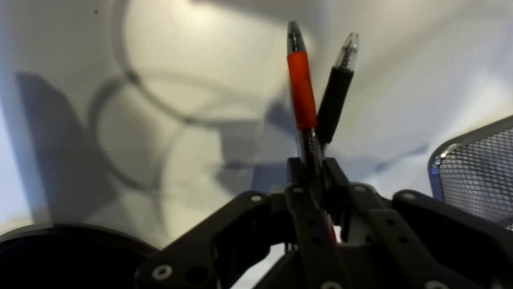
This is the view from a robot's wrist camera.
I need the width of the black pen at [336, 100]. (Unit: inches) 0.4 in wide.
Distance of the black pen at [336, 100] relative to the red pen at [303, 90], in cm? The distance is about 1.9 cm.
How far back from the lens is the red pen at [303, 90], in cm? Maybe 14.1 cm.
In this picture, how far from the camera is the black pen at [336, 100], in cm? I'd estimate 14.8 cm.
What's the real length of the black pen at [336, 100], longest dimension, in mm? It comes to about 64 mm.
